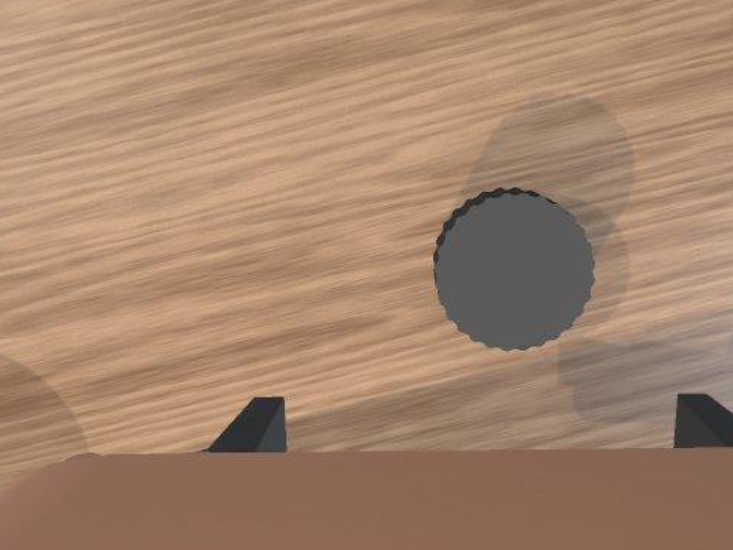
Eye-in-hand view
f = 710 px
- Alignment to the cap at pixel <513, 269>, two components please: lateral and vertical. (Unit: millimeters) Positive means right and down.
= [+14, -17]
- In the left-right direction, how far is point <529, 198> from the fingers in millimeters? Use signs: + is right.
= +18
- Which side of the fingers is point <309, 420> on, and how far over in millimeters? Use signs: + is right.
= -47
